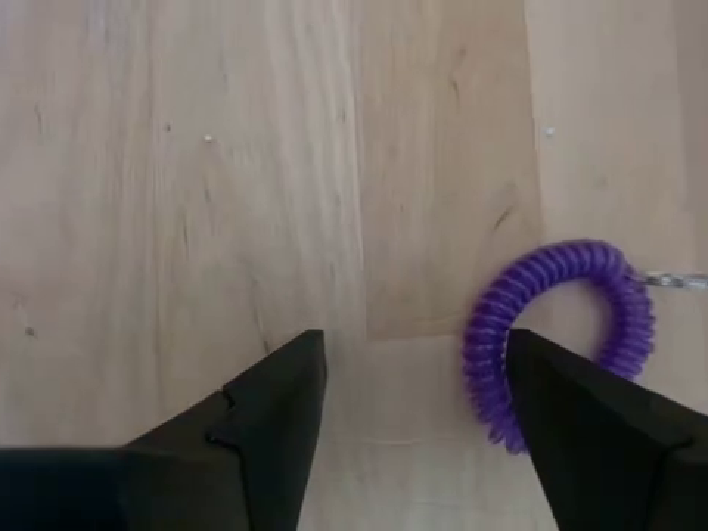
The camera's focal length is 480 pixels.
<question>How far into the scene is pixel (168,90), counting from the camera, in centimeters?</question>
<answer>Approx. 10.4 centimeters</answer>
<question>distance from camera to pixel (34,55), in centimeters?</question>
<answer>Approx. 9.9 centimeters</answer>
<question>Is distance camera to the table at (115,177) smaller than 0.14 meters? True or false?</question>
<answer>True</answer>
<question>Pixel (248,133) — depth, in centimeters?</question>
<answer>Approx. 10.6 centimeters</answer>
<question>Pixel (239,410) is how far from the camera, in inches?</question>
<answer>Approx. 2.7 inches</answer>
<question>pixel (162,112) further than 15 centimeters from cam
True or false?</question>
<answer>False</answer>
